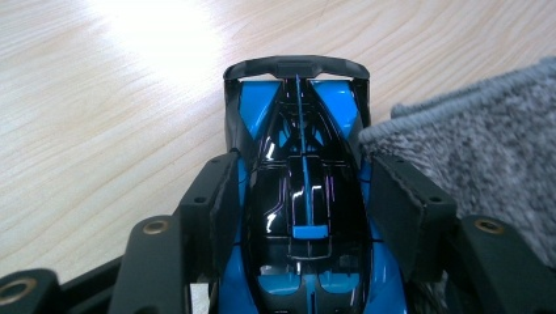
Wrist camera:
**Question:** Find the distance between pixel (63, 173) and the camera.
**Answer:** approximately 14.1 cm

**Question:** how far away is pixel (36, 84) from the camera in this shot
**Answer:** approximately 17.3 cm

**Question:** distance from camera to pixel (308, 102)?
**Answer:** approximately 11.1 cm

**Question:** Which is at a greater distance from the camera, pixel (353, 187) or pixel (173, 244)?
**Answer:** pixel (353, 187)

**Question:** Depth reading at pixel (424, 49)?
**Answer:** approximately 20.0 cm

